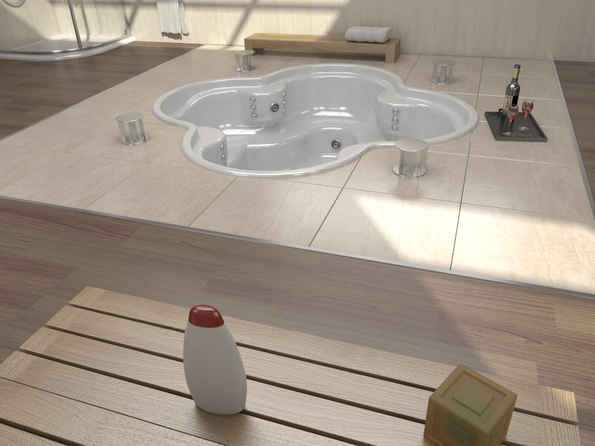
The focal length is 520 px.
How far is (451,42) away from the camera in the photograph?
4.16 meters

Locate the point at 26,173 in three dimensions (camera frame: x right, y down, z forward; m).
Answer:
(-1.32, -0.24, 2.51)

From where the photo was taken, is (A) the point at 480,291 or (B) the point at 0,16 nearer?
(A) the point at 480,291

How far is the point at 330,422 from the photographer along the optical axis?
1068mm

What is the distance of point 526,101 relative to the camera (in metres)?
2.72

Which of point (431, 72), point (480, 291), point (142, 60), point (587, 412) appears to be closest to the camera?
point (587, 412)

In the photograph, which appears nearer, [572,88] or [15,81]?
[572,88]

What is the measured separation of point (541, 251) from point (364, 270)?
2.09ft

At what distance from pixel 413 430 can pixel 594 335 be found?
0.73 metres

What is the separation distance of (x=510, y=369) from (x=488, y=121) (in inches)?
73.6

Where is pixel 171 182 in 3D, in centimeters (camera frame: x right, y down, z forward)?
(-58, -19, 237)

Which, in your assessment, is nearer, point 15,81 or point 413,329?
point 413,329

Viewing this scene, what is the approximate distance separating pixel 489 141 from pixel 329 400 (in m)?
1.97

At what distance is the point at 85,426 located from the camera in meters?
0.98

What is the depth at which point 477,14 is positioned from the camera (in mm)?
3999

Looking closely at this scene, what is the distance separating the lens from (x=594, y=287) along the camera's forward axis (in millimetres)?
1631

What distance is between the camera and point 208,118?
3.78m

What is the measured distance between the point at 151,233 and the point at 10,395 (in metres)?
0.99

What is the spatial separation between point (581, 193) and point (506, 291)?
2.68 ft

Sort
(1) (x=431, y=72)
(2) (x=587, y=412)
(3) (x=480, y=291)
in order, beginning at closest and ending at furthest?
(2) (x=587, y=412) → (3) (x=480, y=291) → (1) (x=431, y=72)

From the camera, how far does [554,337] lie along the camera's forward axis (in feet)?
4.75

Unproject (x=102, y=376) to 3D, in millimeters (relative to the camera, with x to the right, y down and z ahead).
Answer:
(-452, 355, 1196)

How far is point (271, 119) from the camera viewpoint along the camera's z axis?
379 cm
